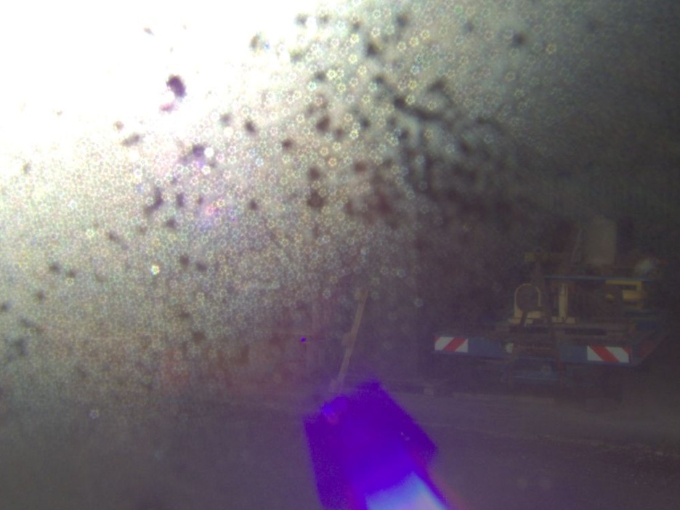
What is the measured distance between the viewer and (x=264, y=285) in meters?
8.77

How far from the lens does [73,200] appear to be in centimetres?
2808

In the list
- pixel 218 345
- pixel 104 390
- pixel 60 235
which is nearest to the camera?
pixel 104 390

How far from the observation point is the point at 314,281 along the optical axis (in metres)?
9.15

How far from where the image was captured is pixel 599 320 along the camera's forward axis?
7740 millimetres

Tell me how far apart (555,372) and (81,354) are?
6379 millimetres

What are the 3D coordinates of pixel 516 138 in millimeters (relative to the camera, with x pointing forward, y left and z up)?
(17775, -4181, 2691)

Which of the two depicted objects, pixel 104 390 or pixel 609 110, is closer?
pixel 104 390

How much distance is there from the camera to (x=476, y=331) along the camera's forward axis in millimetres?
8385

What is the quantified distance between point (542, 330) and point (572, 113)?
9.05m

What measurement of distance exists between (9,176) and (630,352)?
22.9 meters

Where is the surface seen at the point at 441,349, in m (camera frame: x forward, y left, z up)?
(7.79, -1.06, -0.97)

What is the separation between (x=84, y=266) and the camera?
2092 centimetres

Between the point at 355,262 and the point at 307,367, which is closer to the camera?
the point at 307,367

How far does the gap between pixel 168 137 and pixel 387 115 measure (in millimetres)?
6083

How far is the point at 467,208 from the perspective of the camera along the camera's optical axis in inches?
397

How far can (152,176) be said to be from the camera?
22567 millimetres

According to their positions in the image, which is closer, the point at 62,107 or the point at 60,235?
the point at 62,107

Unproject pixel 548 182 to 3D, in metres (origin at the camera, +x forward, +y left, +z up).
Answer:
(20.50, -5.67, 1.92)

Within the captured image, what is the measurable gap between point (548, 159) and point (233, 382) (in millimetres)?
13446

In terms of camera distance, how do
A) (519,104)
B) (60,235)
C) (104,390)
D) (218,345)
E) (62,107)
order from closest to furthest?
(104,390), (218,345), (519,104), (62,107), (60,235)

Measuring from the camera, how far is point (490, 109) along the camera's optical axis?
1540 cm

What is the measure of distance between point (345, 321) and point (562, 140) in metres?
10.2
